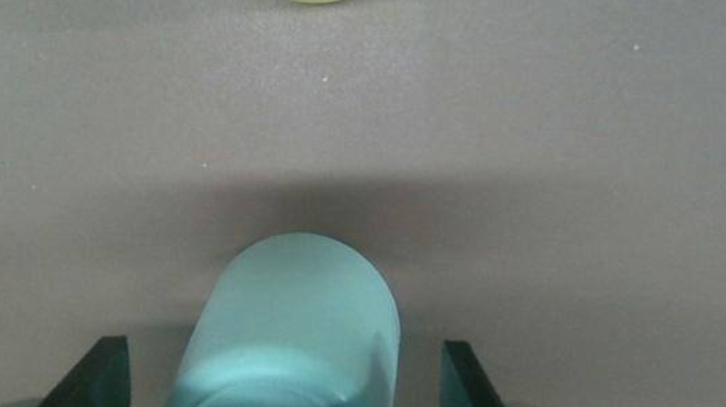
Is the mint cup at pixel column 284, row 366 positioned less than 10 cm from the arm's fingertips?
yes
